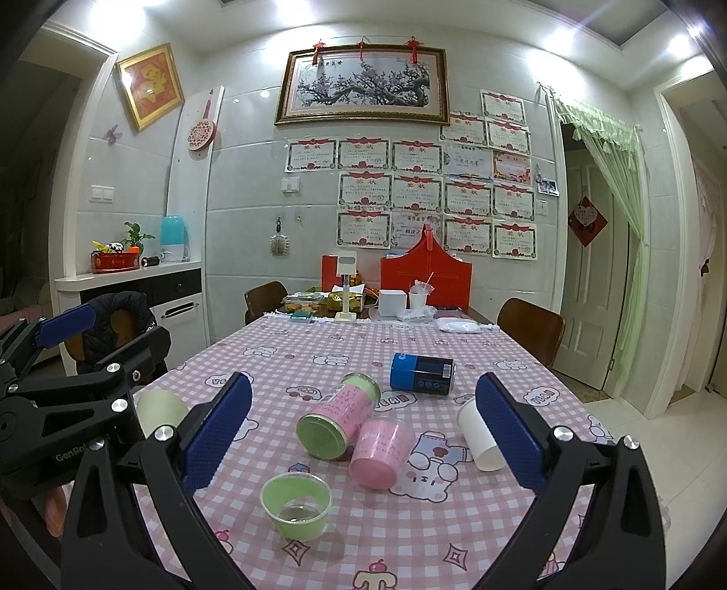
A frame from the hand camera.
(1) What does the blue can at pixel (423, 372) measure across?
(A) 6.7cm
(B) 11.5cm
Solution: (A)
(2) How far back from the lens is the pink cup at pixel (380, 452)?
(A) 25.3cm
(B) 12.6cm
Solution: (A)
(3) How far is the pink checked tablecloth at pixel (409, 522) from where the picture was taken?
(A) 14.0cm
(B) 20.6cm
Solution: (B)
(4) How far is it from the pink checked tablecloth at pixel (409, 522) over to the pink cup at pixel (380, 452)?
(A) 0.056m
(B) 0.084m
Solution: (B)
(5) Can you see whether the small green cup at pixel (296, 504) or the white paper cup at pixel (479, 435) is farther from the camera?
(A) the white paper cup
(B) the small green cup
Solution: (A)
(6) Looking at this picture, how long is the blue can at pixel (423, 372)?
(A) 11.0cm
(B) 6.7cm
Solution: (A)
